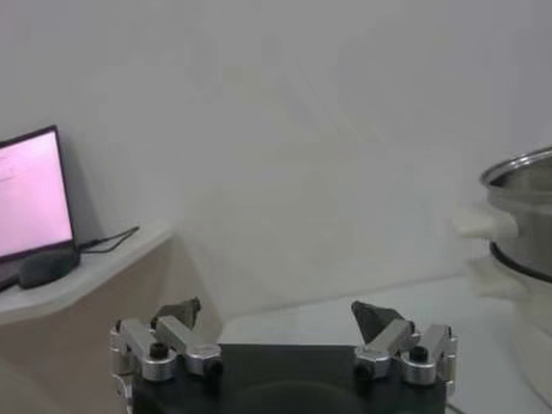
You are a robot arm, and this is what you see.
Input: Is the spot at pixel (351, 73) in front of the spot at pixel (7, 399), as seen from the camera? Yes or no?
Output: yes
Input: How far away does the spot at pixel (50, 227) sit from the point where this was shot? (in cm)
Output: about 74.7 centimeters
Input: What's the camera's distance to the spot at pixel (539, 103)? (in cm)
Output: about 63.3 centimeters
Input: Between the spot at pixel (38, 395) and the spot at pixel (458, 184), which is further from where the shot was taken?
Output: the spot at pixel (38, 395)
